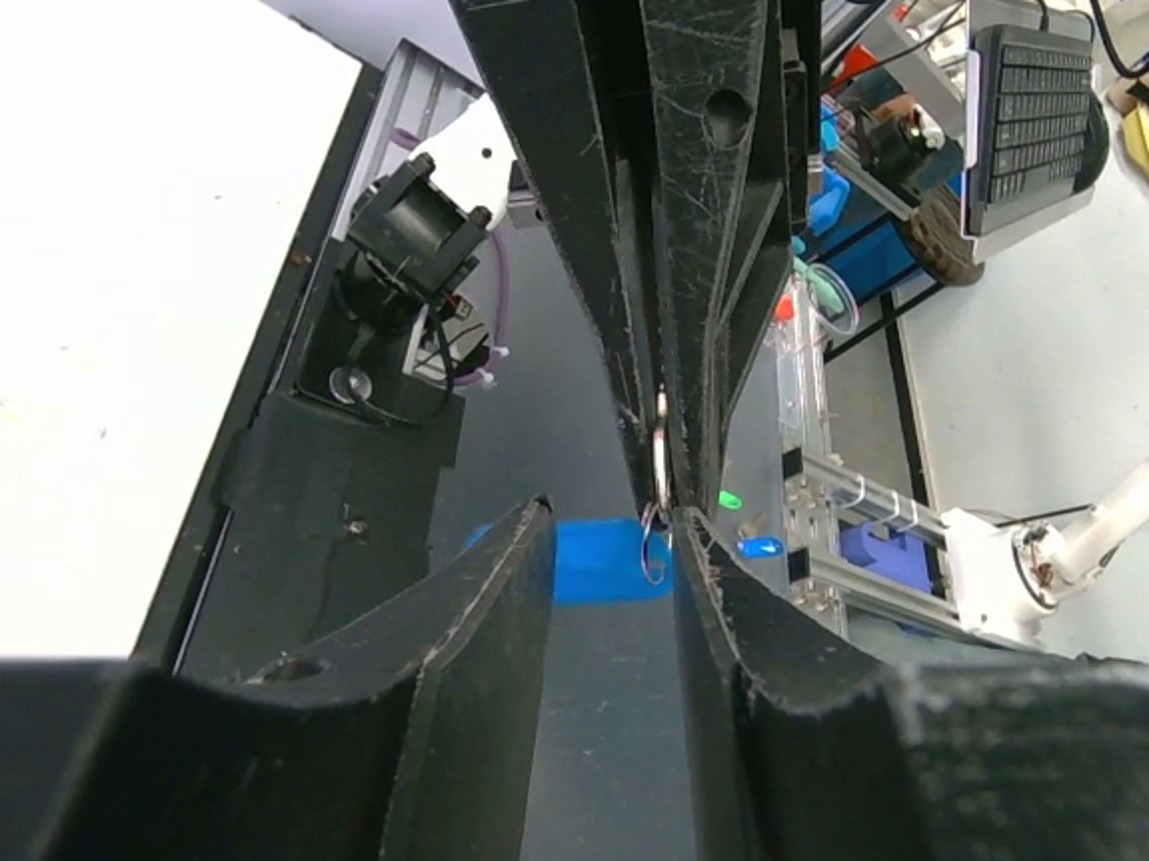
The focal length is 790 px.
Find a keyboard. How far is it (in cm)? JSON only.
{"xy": [1036, 98], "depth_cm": 62.8}
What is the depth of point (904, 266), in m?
2.15
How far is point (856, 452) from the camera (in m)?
2.44
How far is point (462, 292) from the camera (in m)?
0.67
